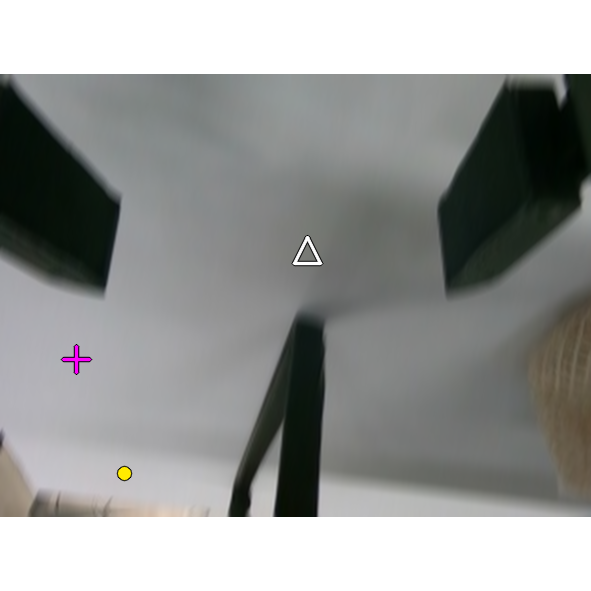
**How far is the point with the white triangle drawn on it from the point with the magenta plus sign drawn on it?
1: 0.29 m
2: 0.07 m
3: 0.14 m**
3

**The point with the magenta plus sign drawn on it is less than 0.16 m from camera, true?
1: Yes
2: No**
2

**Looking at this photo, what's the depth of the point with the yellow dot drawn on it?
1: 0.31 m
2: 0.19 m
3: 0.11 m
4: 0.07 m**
1

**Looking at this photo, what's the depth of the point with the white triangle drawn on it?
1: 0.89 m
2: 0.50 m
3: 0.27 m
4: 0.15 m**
4

